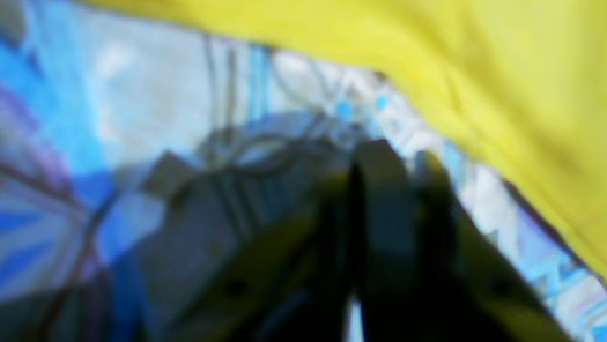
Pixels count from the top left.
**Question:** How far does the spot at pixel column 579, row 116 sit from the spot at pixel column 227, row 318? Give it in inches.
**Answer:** ~4.5 inches.

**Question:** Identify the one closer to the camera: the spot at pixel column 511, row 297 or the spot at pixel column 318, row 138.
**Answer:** The spot at pixel column 511, row 297.

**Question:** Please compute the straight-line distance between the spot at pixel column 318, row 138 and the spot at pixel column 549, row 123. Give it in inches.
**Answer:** ~2.5 inches.

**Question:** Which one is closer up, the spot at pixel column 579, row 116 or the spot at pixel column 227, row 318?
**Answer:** The spot at pixel column 227, row 318.

